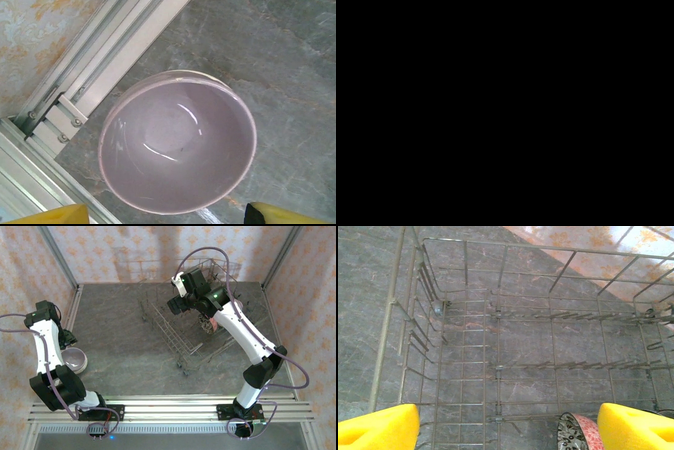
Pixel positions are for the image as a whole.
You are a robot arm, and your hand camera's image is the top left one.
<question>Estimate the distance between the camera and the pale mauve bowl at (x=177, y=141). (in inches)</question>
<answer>9.4</answer>
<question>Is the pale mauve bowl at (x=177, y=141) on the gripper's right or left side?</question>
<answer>right</answer>
